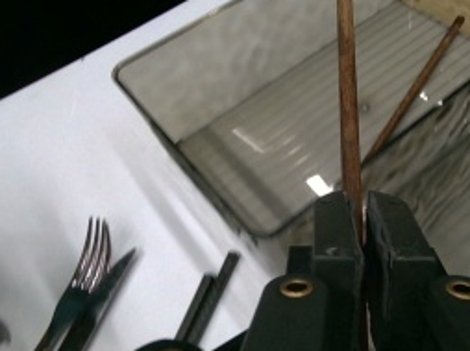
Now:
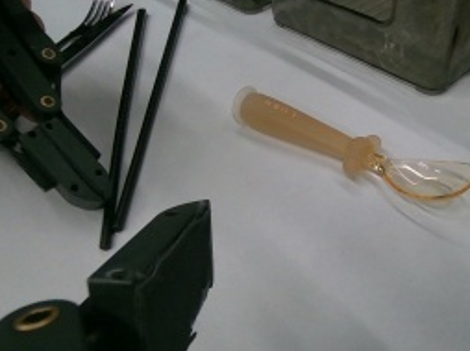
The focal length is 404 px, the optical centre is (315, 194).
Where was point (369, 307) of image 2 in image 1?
out of view
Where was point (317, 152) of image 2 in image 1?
out of view
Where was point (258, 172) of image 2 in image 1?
out of view
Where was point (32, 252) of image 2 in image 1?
out of view
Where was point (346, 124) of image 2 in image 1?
out of view
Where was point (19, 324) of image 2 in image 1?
on the gripper
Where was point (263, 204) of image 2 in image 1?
out of view
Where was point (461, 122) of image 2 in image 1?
out of view
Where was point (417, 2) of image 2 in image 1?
out of view
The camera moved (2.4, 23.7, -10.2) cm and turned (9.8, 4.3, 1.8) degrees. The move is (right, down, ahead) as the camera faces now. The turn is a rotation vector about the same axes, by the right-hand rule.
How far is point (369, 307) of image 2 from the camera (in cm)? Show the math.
Match in image 1: out of view, so can't triangulate
Estimated depth ~ 14.8 cm
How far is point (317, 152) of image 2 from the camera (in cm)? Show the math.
Match in image 1: out of view, so can't triangulate
Estimated depth ~ 20.4 cm
